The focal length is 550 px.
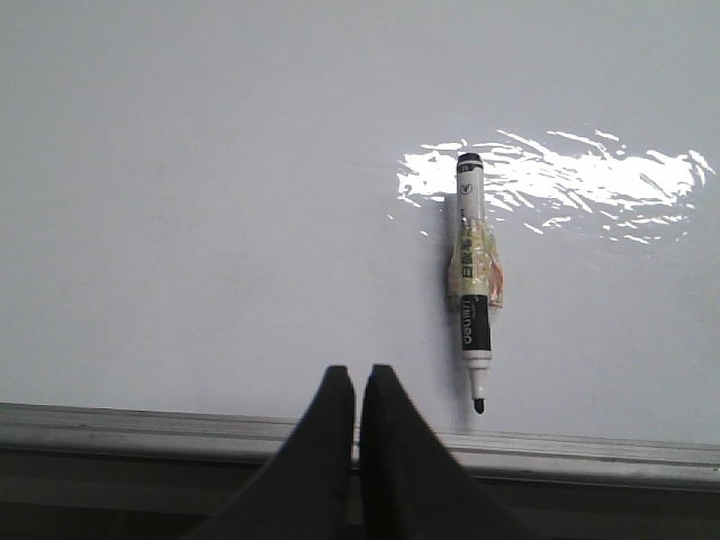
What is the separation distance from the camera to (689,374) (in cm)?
29.8

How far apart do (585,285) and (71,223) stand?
0.291 meters

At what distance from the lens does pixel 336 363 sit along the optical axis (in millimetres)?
293

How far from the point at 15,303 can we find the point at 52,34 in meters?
0.176

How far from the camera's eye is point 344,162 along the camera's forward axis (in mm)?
334

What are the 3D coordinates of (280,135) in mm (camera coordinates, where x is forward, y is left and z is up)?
(339, 49, 68)

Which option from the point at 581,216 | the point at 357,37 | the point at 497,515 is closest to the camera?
the point at 497,515

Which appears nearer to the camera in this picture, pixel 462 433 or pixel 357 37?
pixel 462 433

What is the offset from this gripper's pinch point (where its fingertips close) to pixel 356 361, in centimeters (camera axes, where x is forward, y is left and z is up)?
(17.7, 0.2, -2.7)

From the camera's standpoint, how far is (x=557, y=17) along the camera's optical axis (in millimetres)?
376

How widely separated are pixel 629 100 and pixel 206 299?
0.287 meters

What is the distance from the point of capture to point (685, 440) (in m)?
0.286

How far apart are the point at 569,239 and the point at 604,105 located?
97 mm

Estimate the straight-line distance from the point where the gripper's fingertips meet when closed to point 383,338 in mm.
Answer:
183

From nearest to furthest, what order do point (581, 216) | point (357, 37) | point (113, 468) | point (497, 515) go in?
point (497, 515) < point (113, 468) < point (581, 216) < point (357, 37)

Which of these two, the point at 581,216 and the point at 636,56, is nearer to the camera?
the point at 581,216

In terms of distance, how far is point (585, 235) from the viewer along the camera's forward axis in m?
0.323

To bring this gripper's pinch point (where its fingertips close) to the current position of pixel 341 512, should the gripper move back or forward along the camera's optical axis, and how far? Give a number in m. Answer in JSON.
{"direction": "back", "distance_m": 0.050}

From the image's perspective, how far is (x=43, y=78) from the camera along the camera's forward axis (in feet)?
1.134

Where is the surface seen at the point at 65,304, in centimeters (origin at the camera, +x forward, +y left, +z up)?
(29.9, 15.7, -3.0)

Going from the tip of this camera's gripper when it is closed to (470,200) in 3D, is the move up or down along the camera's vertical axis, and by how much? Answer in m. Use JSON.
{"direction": "up", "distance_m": 0.058}

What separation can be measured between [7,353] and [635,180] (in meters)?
0.363

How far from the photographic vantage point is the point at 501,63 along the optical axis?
0.362 metres

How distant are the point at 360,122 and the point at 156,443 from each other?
21.2 centimetres

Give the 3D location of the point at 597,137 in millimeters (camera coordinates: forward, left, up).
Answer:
(346, -147, 68)

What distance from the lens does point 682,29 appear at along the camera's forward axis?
375 millimetres

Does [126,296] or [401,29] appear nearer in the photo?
[126,296]
